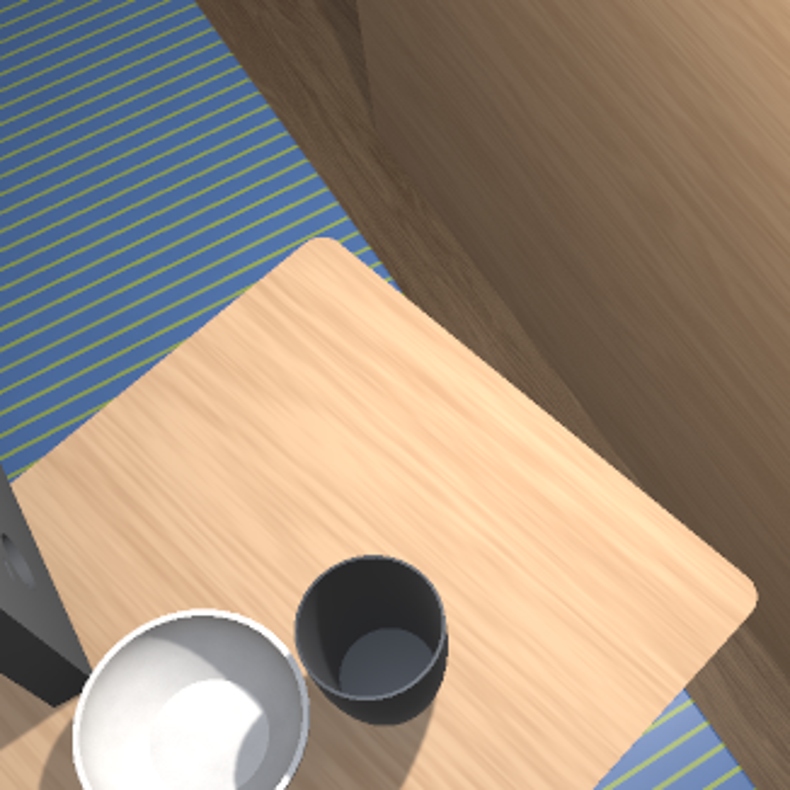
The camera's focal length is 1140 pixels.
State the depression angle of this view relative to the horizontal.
60°
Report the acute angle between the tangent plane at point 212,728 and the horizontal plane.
0°
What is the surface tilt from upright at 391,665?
90°
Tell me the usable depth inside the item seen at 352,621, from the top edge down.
101 mm
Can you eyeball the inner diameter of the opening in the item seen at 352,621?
79 mm
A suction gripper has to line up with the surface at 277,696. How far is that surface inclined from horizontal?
46°
